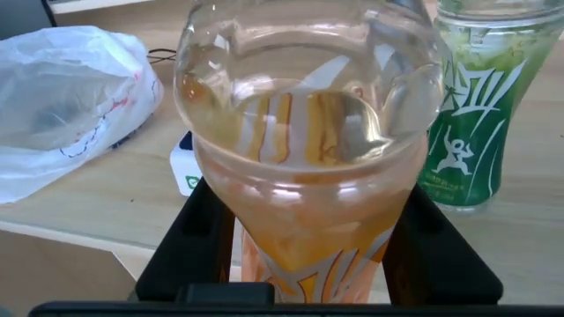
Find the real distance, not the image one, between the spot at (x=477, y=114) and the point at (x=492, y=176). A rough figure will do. 61 millimeters
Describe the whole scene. A clear bottle holding an orange drink stands close to the camera, between the black jaws of a gripper. Behind it, a light wooden surface holds a crinkled white plastic bag on the left and a clear container with green contents and white designs on the right. A small white item with a green mark is partly hidden behind the bottle.
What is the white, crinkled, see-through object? A plastic bag.
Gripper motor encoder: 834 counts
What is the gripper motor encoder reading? The gripper motor encoder reads 834 counts.
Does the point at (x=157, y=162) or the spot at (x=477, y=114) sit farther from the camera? the point at (x=157, y=162)
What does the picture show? A black gripper is around a clear bottle of orange drink, with a plastic bag and a green container on a light wooden surface behind it.
